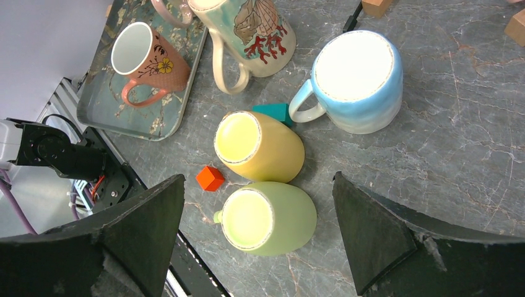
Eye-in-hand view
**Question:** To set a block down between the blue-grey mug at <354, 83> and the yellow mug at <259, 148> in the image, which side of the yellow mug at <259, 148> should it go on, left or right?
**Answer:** right

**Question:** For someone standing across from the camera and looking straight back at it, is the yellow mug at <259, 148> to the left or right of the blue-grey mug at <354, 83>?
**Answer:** right

